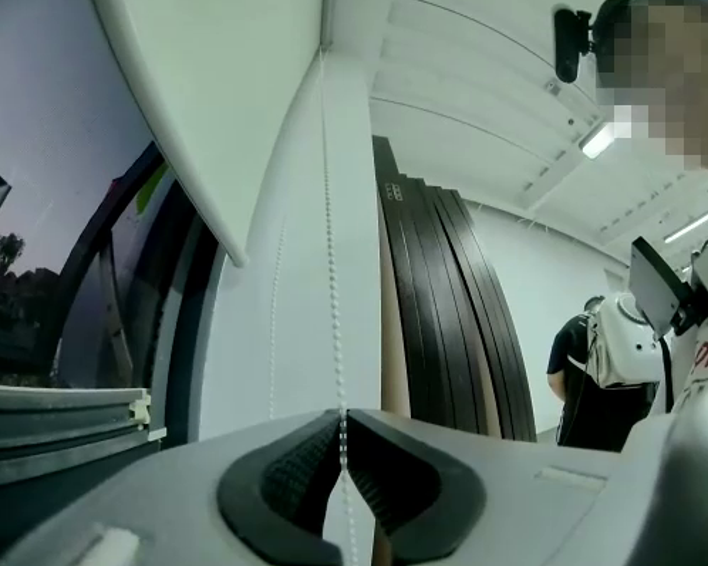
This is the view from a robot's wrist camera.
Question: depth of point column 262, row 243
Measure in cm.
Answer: ~31.8 cm

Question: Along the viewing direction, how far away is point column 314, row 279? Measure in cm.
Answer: ~30.7 cm

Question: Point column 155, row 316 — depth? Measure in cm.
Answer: ~18.5 cm

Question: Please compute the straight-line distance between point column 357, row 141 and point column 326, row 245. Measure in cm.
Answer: ~30.2 cm

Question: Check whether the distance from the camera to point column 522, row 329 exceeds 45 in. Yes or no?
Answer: Yes

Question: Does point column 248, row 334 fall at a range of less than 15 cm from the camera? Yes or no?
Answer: No

